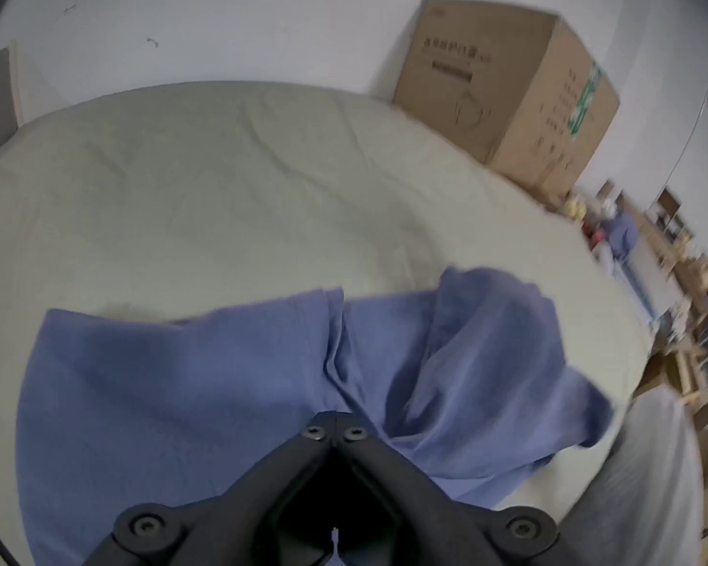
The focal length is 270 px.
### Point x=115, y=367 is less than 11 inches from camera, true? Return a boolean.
true

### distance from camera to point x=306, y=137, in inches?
16 inches

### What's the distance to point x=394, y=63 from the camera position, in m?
0.86 metres

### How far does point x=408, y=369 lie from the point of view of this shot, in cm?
18 centimetres

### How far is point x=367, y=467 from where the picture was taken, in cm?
7 centimetres

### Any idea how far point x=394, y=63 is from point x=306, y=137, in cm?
81 centimetres

